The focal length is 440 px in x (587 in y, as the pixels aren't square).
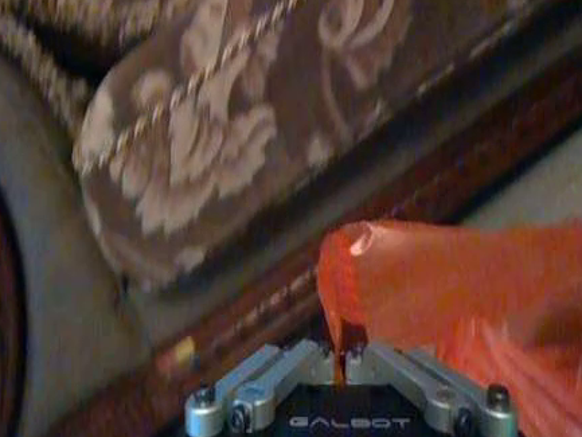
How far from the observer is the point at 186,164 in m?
0.532

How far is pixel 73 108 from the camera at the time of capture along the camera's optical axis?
2.015 ft

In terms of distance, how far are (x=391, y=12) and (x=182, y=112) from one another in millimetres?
279

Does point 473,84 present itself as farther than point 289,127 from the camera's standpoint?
Yes

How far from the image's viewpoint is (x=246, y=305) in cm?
68.1

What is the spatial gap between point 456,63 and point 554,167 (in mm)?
368

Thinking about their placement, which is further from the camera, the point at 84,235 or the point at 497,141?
the point at 497,141

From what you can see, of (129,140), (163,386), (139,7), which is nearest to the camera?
(129,140)

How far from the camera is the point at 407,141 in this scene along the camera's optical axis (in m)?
0.687

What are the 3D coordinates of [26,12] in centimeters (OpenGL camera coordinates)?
(-34.8, 20.3, -58.3)

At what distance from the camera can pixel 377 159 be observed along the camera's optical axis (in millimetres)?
680

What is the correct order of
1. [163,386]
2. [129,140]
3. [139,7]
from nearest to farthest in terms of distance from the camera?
[129,140]
[139,7]
[163,386]

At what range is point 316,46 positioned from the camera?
0.539 metres

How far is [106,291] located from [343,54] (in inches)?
15.79

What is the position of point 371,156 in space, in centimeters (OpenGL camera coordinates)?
(12.7, 7.3, -67.6)

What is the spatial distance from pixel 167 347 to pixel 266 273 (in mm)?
168

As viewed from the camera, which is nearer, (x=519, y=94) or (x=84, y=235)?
(x=84, y=235)

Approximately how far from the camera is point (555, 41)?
70.2 cm

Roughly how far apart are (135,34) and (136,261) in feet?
0.745

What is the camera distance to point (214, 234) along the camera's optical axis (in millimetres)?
561

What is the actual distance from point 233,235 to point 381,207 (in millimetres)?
252

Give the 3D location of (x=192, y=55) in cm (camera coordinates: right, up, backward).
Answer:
(-11.8, 14.9, -53.3)

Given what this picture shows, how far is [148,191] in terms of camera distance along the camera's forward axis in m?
0.531
